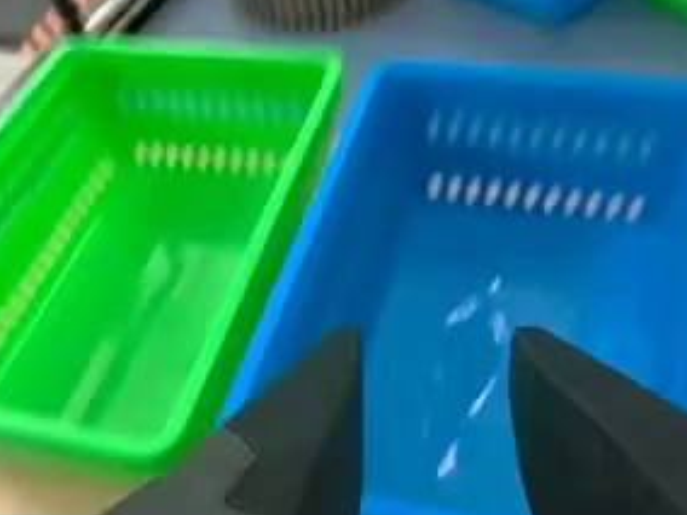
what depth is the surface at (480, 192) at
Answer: Somewhere near 0.285 metres.
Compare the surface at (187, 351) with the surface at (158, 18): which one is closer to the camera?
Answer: The surface at (187, 351) is nearer the lens.
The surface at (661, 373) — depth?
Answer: Looks like 0.230 metres.
